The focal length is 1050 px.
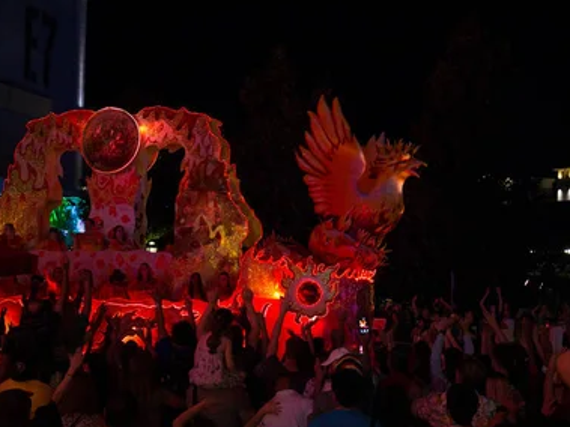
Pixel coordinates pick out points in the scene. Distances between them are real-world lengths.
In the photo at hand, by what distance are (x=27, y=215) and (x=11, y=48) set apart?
15229mm

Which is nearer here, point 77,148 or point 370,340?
point 370,340

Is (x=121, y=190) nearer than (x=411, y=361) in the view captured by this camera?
No

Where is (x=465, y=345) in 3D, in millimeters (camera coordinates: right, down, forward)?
(1986, 1450, 11522)

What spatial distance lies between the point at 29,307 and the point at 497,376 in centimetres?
642

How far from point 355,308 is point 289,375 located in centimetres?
1025

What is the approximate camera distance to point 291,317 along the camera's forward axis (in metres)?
17.4

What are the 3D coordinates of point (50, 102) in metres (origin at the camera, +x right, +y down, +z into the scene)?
(-8.01, -3.78, 36.65)

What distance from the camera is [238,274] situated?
61.1 ft

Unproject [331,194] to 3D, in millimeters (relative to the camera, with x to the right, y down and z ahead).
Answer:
(811, -326, 18312)

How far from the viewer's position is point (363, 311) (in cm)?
1807

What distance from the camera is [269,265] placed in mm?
17741

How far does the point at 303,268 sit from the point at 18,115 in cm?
1964

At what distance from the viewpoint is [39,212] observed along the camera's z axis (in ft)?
65.6

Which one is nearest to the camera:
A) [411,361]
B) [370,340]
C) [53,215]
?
[411,361]

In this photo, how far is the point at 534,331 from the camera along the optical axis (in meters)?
10.1

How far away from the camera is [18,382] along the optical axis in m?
6.91

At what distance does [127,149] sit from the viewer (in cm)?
1956

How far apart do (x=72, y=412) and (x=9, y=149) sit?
28858mm

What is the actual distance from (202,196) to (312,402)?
1195 cm

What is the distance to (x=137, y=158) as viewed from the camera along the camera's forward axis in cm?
1967

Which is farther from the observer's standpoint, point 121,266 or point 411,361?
point 121,266

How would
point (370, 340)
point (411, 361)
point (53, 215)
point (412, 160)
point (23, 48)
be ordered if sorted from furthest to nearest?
point (23, 48) > point (53, 215) > point (412, 160) > point (370, 340) > point (411, 361)
